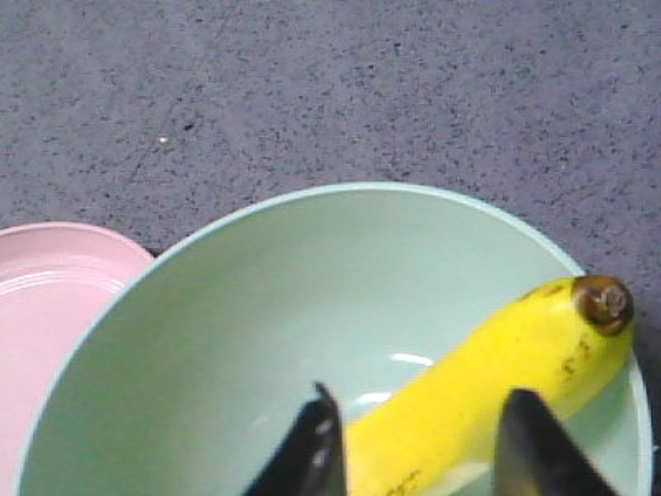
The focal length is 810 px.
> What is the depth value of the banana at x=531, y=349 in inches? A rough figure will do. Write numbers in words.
nine inches
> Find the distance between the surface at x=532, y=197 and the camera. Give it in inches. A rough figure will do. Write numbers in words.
sixteen inches
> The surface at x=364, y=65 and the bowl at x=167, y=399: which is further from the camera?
the surface at x=364, y=65
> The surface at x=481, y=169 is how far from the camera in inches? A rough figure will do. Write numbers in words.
seventeen inches
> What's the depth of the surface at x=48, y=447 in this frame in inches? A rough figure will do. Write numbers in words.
eleven inches
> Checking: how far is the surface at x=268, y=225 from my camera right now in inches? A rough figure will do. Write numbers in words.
twelve inches
